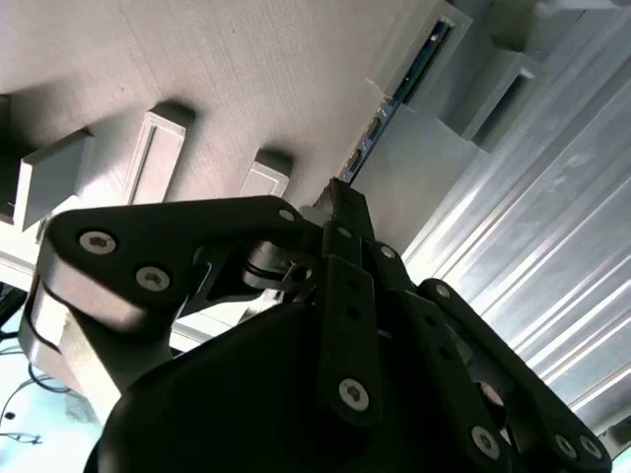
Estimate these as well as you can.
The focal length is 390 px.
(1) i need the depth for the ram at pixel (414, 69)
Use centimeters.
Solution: 13.8
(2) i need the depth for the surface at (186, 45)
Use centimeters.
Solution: 15.5
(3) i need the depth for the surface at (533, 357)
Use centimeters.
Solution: 25.6
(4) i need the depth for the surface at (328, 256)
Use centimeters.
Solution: 10.4
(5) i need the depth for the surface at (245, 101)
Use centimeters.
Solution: 16.6
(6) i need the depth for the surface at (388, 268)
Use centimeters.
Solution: 12.2
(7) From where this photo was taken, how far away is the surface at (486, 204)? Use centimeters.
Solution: 19.9
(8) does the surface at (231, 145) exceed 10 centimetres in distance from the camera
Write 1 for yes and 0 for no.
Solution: 1
